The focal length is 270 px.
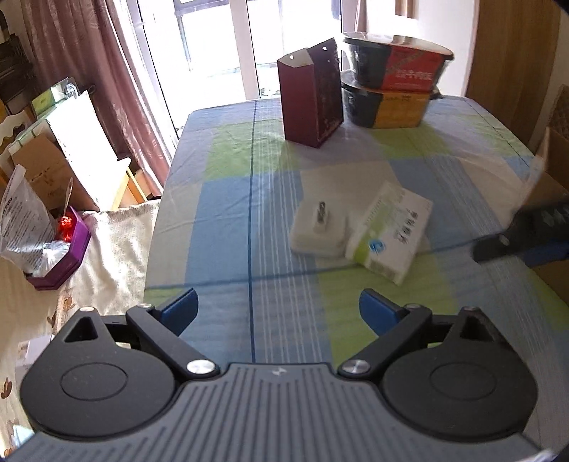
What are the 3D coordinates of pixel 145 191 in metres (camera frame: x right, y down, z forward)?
(-0.747, -0.206, 1.352)

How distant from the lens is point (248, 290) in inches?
10.74

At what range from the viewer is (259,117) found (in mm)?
510

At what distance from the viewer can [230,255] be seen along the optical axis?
30.3cm

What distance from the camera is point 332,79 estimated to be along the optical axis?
372 mm

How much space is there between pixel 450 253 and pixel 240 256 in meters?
0.255

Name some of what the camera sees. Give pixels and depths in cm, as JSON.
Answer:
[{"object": "dark red paper bag", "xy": [311, 95], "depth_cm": 35.0}, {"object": "flat white charger block", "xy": [320, 227], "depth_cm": 28.0}]

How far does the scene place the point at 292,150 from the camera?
0.423 m

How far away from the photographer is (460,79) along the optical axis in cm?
56.6

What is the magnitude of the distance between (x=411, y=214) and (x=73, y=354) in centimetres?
32.5

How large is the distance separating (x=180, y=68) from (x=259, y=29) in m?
0.552

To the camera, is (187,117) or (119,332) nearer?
(119,332)

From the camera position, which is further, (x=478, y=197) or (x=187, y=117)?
(x=187, y=117)

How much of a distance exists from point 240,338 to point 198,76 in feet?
5.532

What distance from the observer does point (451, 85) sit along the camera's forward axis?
2.015ft

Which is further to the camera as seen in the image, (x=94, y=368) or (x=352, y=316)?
(x=352, y=316)

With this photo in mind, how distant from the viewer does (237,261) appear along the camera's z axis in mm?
297

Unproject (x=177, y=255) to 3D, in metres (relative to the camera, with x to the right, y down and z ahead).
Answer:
(-0.125, 0.034, 0.308)
